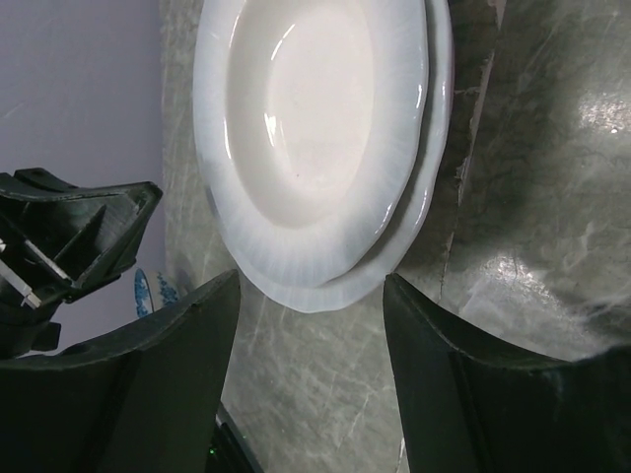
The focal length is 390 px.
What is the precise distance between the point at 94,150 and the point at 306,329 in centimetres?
44.5

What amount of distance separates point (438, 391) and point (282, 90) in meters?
0.20

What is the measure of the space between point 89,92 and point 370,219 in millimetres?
537

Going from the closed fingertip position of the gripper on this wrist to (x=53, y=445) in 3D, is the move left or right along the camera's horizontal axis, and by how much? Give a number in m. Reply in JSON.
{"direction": "left", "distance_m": 0.032}

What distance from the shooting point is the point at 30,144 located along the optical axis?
0.51 m

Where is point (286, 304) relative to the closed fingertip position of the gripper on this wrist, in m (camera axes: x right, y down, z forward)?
(-0.015, 0.021, 0.069)

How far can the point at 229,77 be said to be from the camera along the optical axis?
23.6 centimetres

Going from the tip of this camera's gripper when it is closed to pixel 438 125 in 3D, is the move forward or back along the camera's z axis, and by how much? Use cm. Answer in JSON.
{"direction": "back", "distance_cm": 2.4}

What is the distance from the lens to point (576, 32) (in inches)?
5.22

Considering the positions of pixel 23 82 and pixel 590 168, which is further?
pixel 23 82

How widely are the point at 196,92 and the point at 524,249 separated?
0.22 m

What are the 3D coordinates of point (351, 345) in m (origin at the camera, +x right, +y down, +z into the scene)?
(0.018, 0.073, 0.254)

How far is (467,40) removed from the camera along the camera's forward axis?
0.17 meters

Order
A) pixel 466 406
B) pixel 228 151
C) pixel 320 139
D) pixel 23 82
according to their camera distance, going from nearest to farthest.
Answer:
pixel 466 406, pixel 320 139, pixel 228 151, pixel 23 82

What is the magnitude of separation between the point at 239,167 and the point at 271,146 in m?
0.03

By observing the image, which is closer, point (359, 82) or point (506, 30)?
point (506, 30)

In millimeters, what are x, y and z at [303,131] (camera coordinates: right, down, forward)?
(-12, -62, 232)

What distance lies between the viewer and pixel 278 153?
9.86 inches

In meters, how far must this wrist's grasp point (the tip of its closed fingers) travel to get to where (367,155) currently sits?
0.06

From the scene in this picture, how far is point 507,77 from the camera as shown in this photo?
0.504ft

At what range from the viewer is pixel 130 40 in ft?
1.75

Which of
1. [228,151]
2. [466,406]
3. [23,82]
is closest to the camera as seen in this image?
[466,406]

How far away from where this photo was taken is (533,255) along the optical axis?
0.502ft

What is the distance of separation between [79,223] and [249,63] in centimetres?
15.5

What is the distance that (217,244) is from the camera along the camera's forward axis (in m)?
0.43

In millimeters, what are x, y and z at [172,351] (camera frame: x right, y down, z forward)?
(-33, 26, 85)
